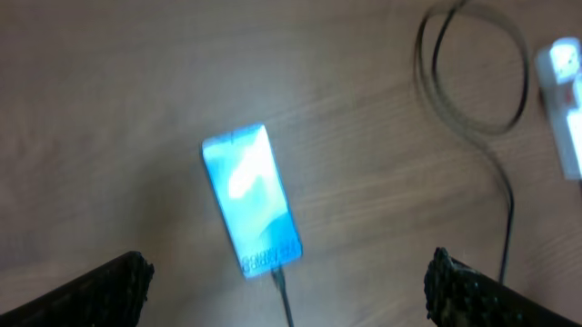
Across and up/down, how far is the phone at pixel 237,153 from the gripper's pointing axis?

You'd move 6.0cm to the left and 6.3cm down.

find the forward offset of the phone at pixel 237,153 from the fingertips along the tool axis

Close to 23.2cm.

